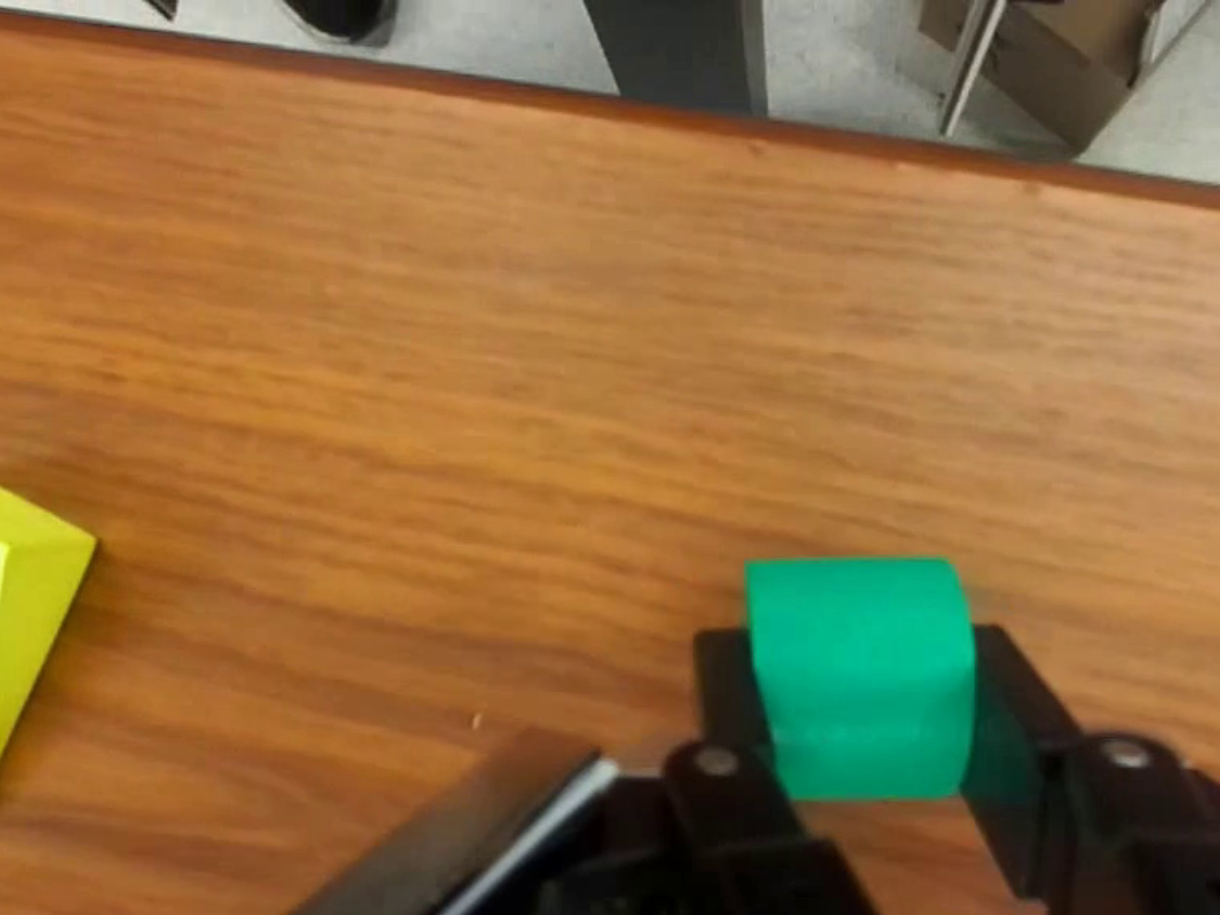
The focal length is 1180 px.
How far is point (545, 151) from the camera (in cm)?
20.2
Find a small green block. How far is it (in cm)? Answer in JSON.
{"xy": [855, 619], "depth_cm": 16.1}
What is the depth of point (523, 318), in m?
0.20
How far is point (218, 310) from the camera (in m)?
0.21
